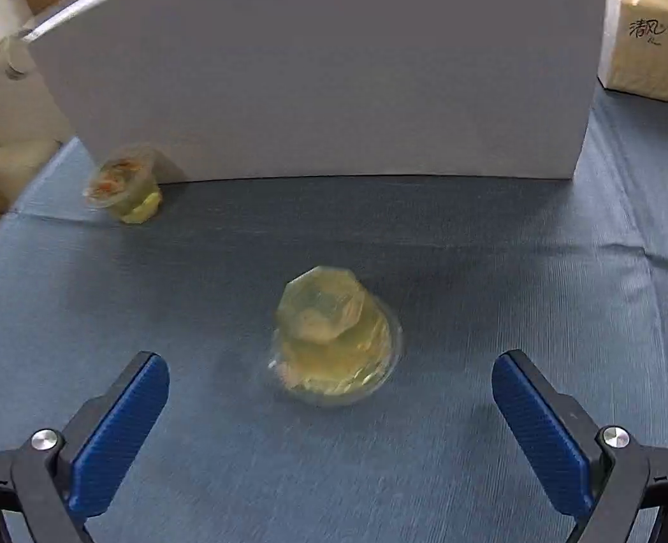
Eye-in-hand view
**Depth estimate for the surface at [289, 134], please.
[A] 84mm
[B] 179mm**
B

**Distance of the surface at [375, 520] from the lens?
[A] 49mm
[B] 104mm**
B

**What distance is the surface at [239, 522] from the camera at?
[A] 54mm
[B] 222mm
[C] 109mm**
C

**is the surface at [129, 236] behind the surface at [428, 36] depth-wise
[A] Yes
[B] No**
A

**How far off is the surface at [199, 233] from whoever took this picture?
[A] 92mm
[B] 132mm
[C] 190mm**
C

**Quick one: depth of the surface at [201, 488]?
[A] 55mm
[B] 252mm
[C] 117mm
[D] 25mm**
C

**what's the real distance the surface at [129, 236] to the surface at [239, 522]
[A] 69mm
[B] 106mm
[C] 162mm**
C

